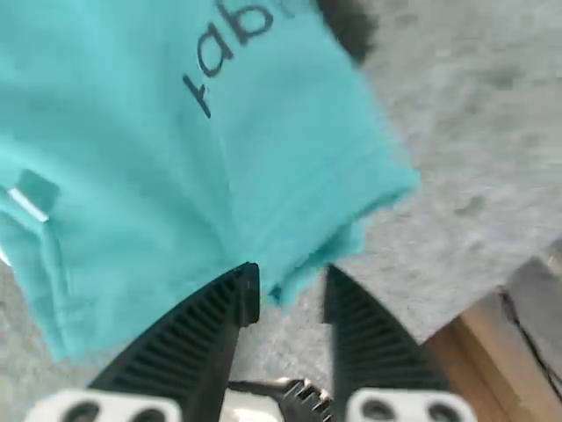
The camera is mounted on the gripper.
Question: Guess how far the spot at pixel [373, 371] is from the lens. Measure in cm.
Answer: Its depth is about 8.7 centimeters.

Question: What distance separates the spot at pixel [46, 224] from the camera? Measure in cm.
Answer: Depth: 23.5 centimeters.

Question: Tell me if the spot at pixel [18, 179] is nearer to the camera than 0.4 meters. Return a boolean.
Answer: True

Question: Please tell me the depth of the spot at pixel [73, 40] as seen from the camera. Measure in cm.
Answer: 20.3 centimeters from the camera.

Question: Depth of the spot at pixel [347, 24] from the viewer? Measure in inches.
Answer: Somewhere near 8.0 inches.

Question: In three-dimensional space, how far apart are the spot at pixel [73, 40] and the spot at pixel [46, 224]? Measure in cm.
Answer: 10.5 centimeters or so.

